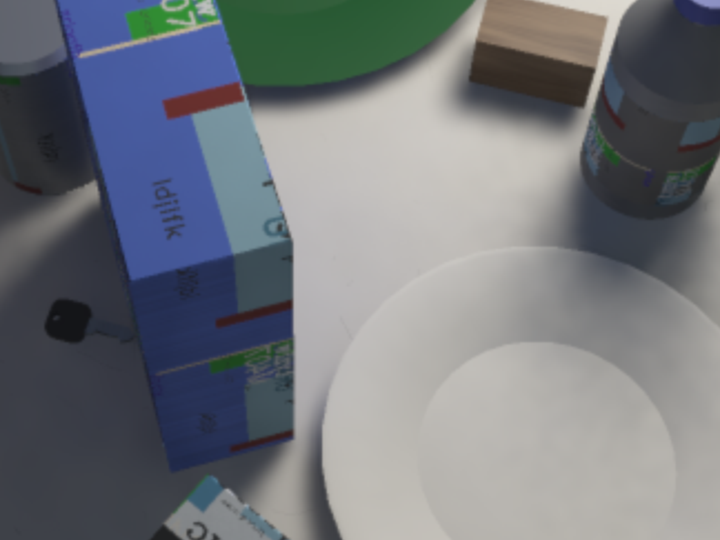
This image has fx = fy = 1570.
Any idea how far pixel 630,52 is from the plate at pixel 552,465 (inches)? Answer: 7.7
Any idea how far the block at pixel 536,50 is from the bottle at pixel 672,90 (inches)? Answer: 4.5
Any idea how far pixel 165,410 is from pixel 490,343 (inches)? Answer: 7.1
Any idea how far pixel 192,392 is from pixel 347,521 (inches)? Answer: 4.2
